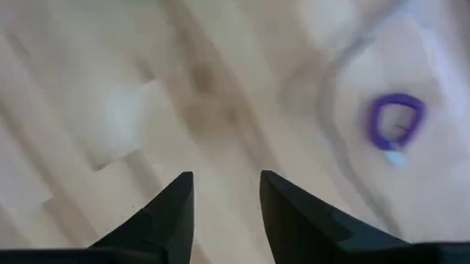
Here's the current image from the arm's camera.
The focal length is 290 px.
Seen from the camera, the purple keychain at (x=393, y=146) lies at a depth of 0.27 m.
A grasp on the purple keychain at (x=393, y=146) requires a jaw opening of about 0.04 m.
